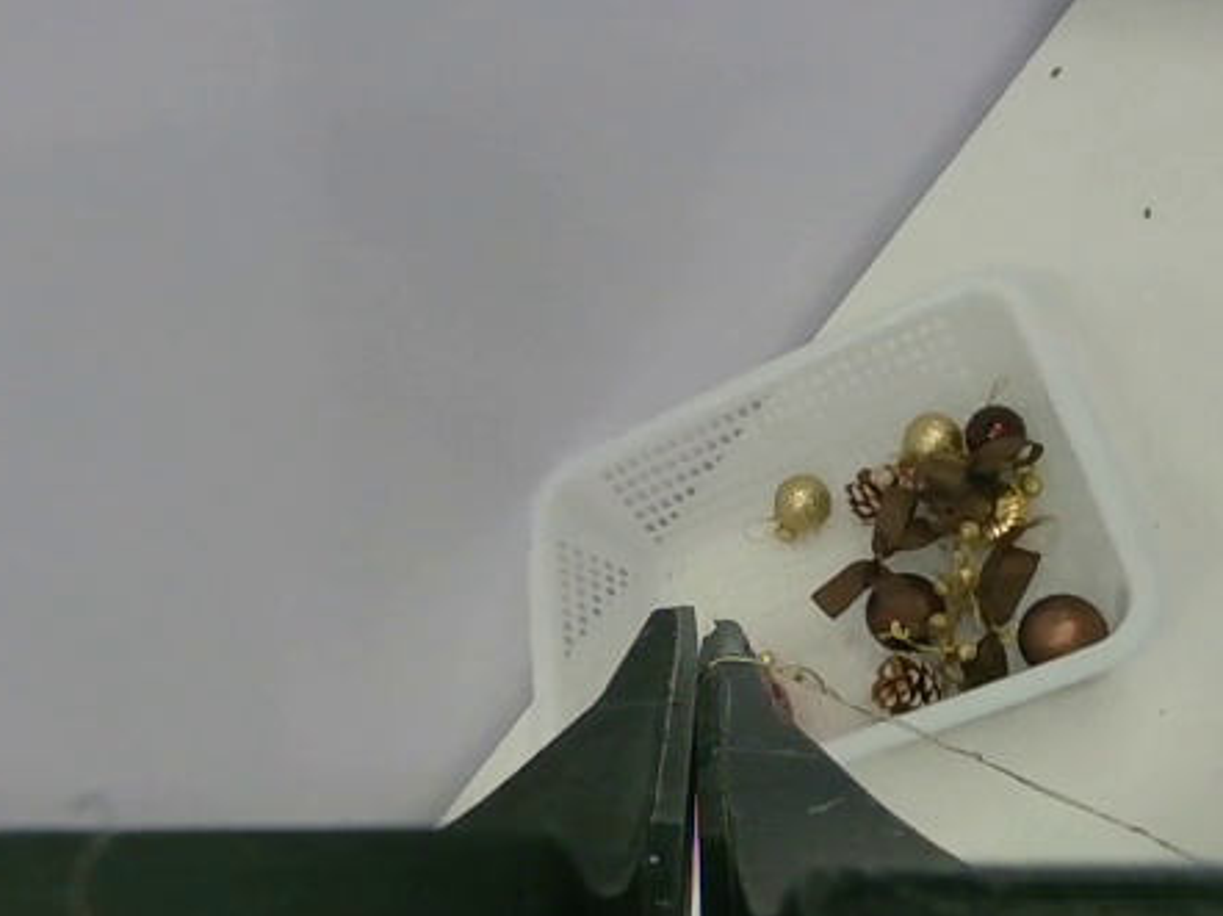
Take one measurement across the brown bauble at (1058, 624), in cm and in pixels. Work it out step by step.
Actual size: about 4.3 cm
Endpoints: (1019, 642), (1096, 609)
Size in pixels = sqrt((1096 - 1019)^2 + (642 - 609)^2) = 84 px
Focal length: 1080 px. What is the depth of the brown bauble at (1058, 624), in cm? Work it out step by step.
Depth = focal length * actual size / size in pixels = 1080 * 4.3 / 84 = 55.3 cm
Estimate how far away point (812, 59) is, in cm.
73.5
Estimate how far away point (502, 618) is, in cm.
76.2
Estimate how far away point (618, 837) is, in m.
0.076
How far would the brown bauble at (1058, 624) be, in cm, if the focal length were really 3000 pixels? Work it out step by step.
Depth = focal length * actual size / size in pixels = 3000 * 4.3 / 84 = 153.6 cm
